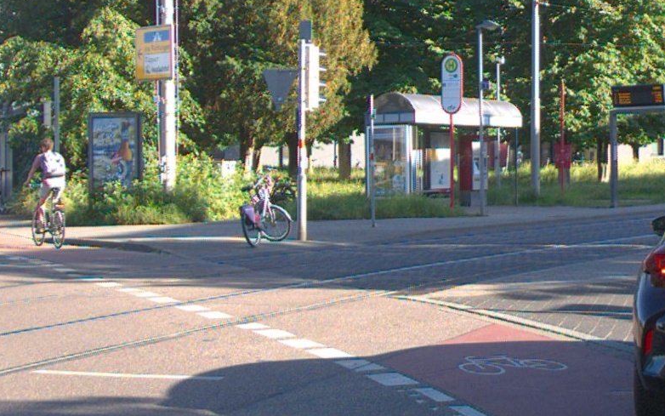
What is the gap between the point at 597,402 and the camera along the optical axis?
339 inches

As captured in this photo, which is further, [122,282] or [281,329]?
[122,282]

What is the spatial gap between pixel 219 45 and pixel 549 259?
938 inches

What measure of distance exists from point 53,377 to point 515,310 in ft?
16.7

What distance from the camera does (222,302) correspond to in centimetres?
1492

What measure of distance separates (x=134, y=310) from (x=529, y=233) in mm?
13572

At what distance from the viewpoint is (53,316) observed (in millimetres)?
13939

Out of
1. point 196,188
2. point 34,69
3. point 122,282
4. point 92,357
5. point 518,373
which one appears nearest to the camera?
point 518,373

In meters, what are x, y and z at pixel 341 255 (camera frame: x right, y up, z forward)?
(0.15, -0.71, 21.68)

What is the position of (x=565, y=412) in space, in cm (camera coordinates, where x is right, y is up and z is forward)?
(143, -120, 838)

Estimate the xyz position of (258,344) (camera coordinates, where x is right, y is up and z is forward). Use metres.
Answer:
(-0.60, -1.08, 11.71)

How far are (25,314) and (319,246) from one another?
9.74 m

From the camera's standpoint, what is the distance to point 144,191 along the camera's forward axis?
3419 centimetres

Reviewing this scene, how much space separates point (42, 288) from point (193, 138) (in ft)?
76.7

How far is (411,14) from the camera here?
177 ft

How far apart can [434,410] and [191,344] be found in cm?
368

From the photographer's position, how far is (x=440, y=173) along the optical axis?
39.6 metres

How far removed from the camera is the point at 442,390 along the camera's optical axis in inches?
366

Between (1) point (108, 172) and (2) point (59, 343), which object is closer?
(2) point (59, 343)

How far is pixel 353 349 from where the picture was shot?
11.2 meters

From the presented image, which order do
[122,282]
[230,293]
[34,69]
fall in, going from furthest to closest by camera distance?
[34,69]
[122,282]
[230,293]

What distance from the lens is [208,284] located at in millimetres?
17180

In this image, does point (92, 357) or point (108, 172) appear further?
point (108, 172)
